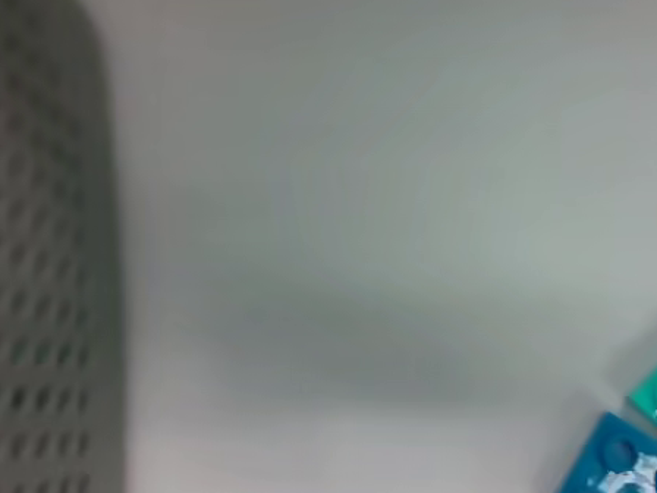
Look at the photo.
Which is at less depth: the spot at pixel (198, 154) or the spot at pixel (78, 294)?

the spot at pixel (78, 294)

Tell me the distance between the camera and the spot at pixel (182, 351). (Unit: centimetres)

27cm

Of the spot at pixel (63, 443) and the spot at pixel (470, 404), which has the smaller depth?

the spot at pixel (63, 443)

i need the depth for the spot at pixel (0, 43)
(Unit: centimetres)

21cm

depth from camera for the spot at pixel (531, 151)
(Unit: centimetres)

26cm

